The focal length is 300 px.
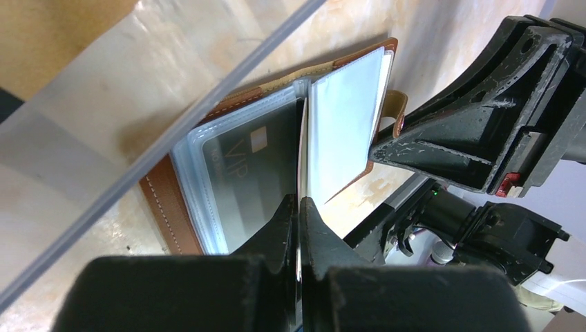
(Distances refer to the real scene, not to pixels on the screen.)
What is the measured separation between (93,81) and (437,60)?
0.831ft

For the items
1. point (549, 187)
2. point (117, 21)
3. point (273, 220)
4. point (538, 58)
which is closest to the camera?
point (117, 21)

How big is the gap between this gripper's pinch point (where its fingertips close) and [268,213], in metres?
0.02

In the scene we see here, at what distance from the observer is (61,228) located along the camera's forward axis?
10.0cm

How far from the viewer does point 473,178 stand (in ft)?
0.66

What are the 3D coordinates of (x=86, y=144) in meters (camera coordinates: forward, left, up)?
(0.093, 0.067, 0.007)

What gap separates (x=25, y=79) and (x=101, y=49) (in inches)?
0.77

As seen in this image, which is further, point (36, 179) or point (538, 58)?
point (538, 58)

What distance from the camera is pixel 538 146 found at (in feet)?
0.57

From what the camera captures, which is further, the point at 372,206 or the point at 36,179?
the point at 372,206

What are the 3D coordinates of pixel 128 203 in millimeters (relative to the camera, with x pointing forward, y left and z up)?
(112, 64, -14)

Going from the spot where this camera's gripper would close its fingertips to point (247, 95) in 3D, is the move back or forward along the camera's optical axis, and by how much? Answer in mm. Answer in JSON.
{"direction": "back", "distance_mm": 26}

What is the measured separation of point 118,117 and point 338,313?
9.5cm

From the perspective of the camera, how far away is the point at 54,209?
0.10 meters

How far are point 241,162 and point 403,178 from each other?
9.95 inches

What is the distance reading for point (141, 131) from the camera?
0.10 meters

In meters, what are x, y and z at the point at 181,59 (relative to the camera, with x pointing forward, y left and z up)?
(0.101, 0.040, 0.036)

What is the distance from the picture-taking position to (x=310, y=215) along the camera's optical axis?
11.4 centimetres

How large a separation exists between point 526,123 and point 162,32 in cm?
18.8

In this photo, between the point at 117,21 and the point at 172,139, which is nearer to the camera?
the point at 117,21

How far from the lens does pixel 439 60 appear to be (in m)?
0.26

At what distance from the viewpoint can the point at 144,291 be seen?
0.03m

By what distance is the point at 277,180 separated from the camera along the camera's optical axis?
0.16 metres

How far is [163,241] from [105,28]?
89mm

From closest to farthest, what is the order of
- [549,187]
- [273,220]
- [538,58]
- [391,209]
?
[273,220] → [538,58] → [391,209] → [549,187]

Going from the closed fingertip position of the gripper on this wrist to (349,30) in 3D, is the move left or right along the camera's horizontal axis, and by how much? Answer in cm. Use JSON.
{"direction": "right", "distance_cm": 2.7}

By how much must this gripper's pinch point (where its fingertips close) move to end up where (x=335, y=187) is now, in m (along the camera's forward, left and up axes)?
(0.060, -0.026, 0.005)
